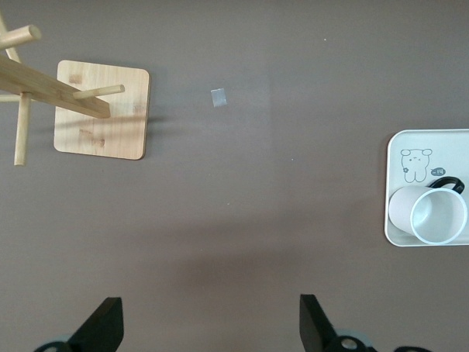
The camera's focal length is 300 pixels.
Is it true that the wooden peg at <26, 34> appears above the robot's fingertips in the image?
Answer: Yes.
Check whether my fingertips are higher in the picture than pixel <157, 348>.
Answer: Yes.
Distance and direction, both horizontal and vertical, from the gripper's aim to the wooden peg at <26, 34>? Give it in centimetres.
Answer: Move 13.5 cm left and 16.7 cm up.
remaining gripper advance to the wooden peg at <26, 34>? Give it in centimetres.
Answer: Around 6.0 cm forward.
